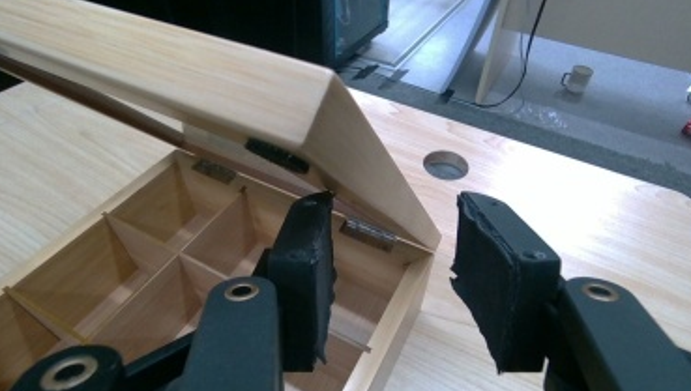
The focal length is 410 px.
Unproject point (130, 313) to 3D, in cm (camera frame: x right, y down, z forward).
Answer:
(-12.9, 7.1, 24.7)

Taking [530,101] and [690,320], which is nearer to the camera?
[690,320]

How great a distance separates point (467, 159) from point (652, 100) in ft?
6.106

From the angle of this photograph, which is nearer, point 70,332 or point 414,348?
point 70,332

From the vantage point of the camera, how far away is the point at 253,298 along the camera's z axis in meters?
0.067

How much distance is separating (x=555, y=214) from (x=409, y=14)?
88.94 inches

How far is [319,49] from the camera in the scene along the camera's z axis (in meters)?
1.681

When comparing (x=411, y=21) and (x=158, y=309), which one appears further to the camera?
(x=411, y=21)

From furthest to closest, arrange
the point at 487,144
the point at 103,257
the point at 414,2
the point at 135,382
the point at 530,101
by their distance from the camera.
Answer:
the point at 414,2 > the point at 530,101 > the point at 487,144 > the point at 103,257 > the point at 135,382

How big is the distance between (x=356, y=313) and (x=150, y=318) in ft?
0.465

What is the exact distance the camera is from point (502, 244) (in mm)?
76

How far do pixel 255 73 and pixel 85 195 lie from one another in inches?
16.34

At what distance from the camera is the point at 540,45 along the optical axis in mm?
2120

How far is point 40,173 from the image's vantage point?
0.434 metres

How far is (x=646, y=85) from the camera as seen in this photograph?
186.8 centimetres

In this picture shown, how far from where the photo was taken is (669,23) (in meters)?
1.222

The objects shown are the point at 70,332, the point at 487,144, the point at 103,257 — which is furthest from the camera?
the point at 487,144

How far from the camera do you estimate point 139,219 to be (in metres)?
0.321

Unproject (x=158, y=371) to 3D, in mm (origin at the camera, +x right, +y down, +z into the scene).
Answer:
(-29, 27, 64)

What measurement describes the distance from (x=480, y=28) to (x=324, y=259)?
1.781 m

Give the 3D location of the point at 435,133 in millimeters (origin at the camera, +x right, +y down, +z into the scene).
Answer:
(108, -74, 484)

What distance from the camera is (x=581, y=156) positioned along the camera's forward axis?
4.863ft

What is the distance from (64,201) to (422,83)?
1.635 m
